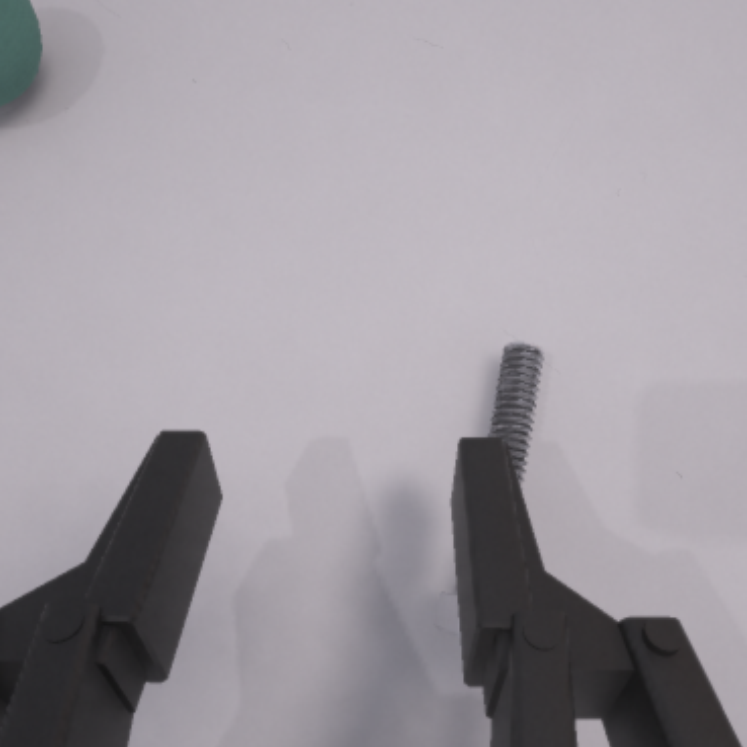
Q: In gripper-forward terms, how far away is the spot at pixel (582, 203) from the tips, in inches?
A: 3.3in in the pointing direction.
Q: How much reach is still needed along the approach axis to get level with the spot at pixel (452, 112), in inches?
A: 4.3in forward.
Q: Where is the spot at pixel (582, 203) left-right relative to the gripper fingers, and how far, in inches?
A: About 2.4in to the right.
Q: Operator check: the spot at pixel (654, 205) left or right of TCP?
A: Right.
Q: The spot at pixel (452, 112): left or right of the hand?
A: The spot at pixel (452, 112)? right.
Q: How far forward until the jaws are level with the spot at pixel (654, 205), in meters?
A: 0.081m from the fingertips.
